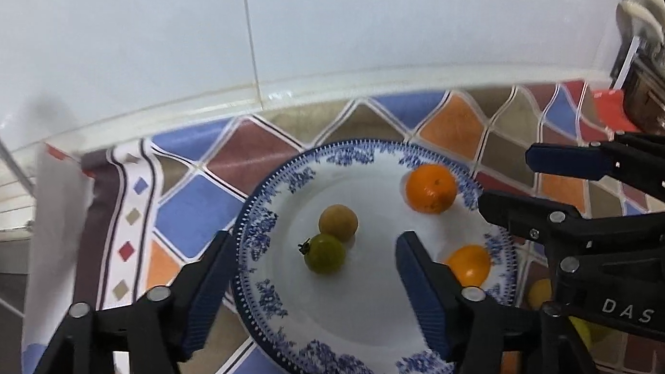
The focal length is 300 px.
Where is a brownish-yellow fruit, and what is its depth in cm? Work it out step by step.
Location: (338, 222)
Edge pixels: (321, 214), (356, 229)
Apparent span = √((356 − 321)² + (229 − 214)²) = 38 px
Real span ≈ 2.8 cm
Distance from the camera = focal length × real span ÷ apparent span = 300 × 2.8 ÷ 38 = 22.1 cm
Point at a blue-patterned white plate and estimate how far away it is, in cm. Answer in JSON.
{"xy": [266, 218], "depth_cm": 22.4}
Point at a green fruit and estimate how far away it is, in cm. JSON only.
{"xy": [325, 253], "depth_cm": 18.8}
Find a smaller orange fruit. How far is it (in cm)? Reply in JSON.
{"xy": [468, 264], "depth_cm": 17.1}
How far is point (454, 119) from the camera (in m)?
0.299
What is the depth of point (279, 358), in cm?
14.6
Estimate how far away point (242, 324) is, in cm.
17.4
